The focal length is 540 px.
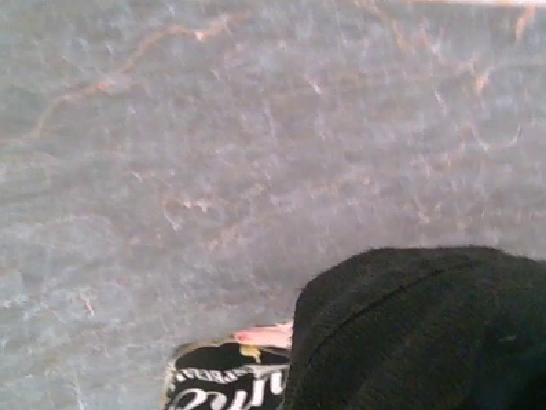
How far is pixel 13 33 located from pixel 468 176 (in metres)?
0.418

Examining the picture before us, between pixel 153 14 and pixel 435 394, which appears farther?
pixel 153 14

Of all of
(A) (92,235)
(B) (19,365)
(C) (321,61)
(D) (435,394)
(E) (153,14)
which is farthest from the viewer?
(E) (153,14)

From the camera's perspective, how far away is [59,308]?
1.296 feet

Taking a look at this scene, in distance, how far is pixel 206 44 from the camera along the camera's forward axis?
0.484m

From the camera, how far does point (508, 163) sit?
41.3cm

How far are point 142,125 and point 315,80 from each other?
149 mm

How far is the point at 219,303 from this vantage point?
386 mm

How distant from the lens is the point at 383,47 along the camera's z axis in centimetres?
46.8

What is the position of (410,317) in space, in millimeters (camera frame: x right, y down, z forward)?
(17, 14, 66)

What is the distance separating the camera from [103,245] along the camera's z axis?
16.24 inches

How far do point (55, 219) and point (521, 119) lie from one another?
37.6 cm

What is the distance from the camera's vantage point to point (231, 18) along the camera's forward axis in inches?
19.46

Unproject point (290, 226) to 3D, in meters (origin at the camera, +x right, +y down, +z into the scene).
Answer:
(0.014, 0.016, 0.406)

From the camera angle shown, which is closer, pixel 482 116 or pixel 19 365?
pixel 19 365

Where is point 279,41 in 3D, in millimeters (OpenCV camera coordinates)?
(7, -141, 479)

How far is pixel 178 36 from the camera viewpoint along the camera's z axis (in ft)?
1.609

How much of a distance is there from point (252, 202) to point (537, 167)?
0.728 feet

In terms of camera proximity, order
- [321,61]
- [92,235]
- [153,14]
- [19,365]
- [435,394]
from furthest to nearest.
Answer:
1. [153,14]
2. [321,61]
3. [92,235]
4. [19,365]
5. [435,394]

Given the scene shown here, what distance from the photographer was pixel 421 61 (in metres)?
0.459

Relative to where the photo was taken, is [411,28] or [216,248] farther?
[411,28]

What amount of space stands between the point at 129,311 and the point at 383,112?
25.0cm

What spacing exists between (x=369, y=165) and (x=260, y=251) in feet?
0.356
